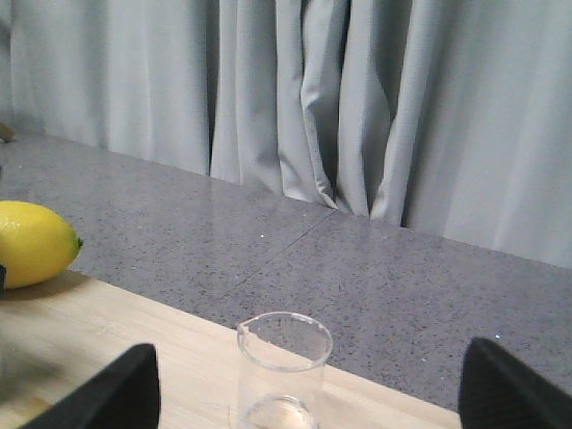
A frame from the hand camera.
Camera distance of the lemon? In centimeters, please. Number only.
35.7
How far across, left or right, is the lemon from the jaws? In centimeters, please. Number only. Use signs: + is left.
19.8
